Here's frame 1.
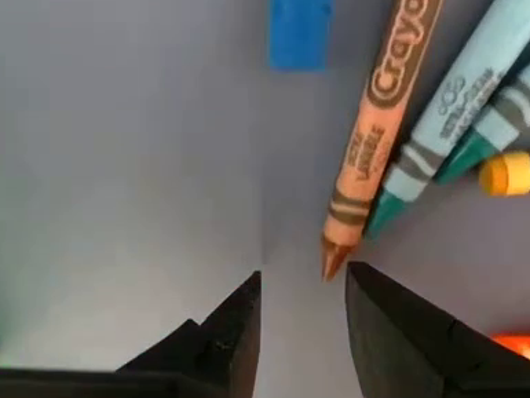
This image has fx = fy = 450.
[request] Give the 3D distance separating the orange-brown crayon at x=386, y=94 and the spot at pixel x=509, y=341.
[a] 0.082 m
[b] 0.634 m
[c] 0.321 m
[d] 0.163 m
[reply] [a] 0.082 m
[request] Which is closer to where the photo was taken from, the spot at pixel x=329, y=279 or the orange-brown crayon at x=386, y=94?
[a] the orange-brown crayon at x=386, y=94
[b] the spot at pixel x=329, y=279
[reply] [a] the orange-brown crayon at x=386, y=94
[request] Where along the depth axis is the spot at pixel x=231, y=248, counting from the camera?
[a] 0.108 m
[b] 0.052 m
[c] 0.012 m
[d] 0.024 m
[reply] [a] 0.108 m
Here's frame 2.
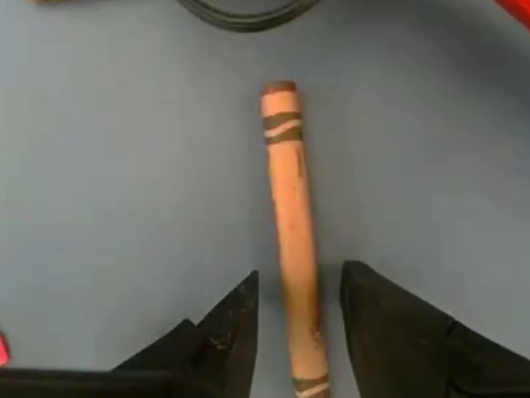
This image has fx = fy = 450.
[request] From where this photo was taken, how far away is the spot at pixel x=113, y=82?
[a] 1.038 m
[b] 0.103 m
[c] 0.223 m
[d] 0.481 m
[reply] [b] 0.103 m
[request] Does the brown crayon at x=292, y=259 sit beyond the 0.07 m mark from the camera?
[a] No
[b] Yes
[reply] [b] Yes
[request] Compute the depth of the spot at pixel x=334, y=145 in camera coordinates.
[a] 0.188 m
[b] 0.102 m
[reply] [b] 0.102 m
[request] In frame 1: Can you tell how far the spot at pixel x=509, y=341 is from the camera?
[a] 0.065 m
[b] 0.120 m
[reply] [b] 0.120 m
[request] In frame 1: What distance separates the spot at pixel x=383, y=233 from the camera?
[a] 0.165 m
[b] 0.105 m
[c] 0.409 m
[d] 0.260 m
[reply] [b] 0.105 m
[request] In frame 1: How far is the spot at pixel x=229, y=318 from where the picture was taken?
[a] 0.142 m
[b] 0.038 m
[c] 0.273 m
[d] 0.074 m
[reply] [d] 0.074 m
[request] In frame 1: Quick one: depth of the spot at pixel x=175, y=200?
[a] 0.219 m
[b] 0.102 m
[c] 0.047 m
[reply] [b] 0.102 m
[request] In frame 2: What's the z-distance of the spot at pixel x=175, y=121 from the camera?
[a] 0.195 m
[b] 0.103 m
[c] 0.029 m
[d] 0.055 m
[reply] [b] 0.103 m
